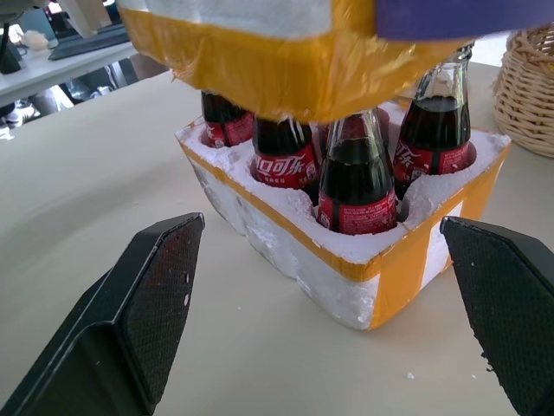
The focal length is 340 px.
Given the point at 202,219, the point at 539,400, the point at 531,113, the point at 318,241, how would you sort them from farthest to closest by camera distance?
1. the point at 531,113
2. the point at 318,241
3. the point at 202,219
4. the point at 539,400

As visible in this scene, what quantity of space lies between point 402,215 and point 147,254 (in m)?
0.192

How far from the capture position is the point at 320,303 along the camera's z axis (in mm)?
261

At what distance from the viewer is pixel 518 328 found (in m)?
0.069

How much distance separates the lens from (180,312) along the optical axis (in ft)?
0.269

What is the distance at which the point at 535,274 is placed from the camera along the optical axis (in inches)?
2.60

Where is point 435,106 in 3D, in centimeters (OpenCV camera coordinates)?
(10.7, -6.7, 22.2)

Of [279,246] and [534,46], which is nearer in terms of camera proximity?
[279,246]

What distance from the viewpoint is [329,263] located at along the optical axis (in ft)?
0.681

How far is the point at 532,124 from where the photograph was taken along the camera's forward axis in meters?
0.361

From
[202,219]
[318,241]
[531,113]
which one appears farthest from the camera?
[531,113]

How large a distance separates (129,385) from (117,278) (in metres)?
0.020

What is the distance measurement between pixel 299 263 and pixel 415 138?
12.1 cm

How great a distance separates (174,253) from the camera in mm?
80

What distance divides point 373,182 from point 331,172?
0.025m

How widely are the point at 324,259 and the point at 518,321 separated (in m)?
0.143

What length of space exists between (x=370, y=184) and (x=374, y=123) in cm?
3.4

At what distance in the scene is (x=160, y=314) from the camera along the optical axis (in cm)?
7.1

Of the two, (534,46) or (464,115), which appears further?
(534,46)

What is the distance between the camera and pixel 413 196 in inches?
8.73

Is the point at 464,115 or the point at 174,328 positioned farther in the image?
the point at 464,115

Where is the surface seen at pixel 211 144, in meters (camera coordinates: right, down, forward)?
(-0.060, -0.061, 0.331)

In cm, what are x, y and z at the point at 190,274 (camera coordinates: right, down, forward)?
(-2.2, 1.8, 9.0)
